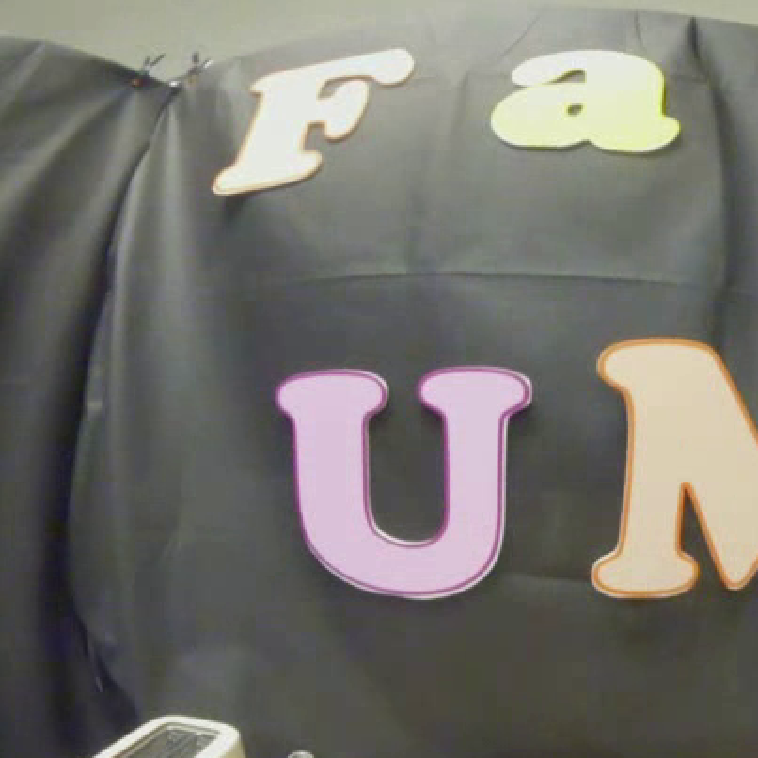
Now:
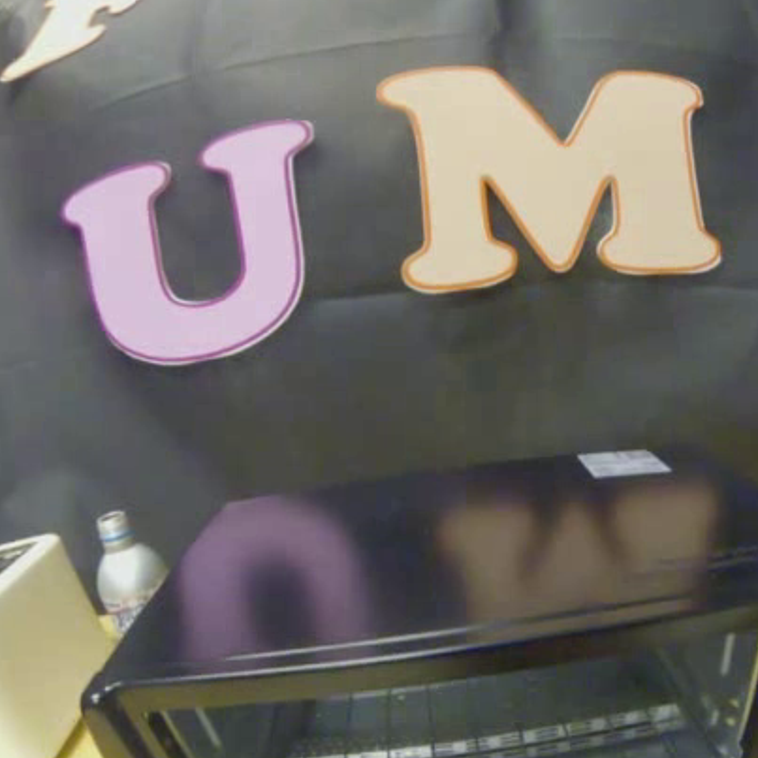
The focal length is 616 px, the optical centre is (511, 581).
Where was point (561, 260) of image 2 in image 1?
[737, 578]
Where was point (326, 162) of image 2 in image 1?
[539, 428]
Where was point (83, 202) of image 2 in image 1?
[298, 393]
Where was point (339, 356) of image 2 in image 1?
[520, 625]
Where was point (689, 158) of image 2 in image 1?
out of view
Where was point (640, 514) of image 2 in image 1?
out of view
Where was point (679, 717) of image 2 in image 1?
out of view
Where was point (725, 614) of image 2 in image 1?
out of view
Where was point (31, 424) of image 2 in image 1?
[217, 597]
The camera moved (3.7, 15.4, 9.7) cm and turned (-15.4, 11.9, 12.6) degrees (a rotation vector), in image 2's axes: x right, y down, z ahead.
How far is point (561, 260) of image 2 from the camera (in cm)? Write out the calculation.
In image 1: (737, 578)
Lens distortion: too large to triangulate
Estimated depth ≈ 55.9 cm
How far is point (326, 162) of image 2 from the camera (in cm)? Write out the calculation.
In image 1: (539, 428)
Lens distortion: too large to triangulate
Estimated depth ≈ 46.7 cm
